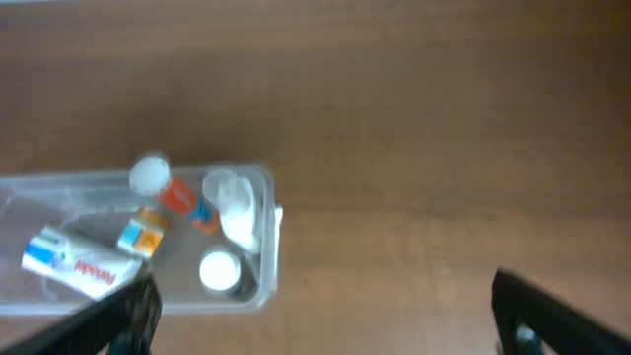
required lateral move for the container at (84, 202) = left
remaining fingertip advance to the container at (84, 202) (mm) = 269
